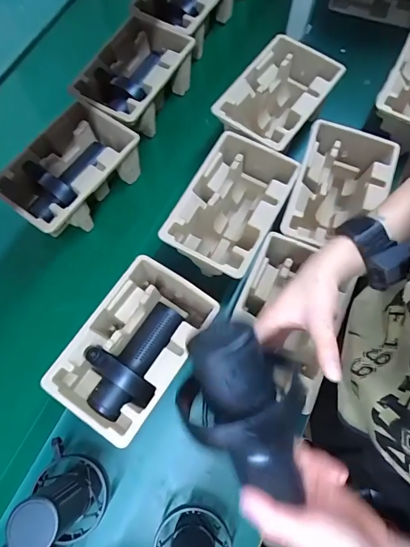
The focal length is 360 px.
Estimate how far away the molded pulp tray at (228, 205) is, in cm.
60.0
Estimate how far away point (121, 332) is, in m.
0.480
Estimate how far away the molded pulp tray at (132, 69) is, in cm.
68.4
